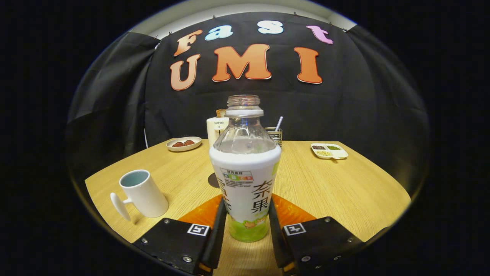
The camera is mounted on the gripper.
distance camera to the coaster at (214, 180) (millimetres):
280
distance camera to the uncapped bottle at (244, 180) (millimetres):
81
distance camera to the canister at (217, 131) (millimetres):
444
distance camera to point (159, 199) (millimetres):
156
